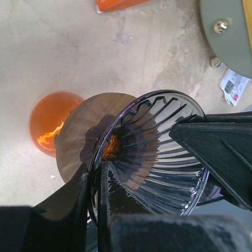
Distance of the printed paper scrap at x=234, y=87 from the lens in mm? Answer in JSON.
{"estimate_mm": 526}
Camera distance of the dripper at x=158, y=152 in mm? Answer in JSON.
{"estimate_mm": 197}
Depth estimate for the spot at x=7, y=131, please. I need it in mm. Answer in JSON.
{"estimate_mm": 270}
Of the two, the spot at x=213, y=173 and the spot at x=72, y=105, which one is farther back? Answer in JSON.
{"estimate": "spot at x=72, y=105"}
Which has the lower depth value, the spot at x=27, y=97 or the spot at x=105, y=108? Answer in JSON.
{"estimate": "spot at x=105, y=108"}
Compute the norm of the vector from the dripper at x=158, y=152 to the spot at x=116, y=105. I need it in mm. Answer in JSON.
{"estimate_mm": 55}
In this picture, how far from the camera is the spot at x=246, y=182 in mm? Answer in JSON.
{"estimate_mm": 168}
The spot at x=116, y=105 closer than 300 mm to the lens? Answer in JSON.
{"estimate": true}
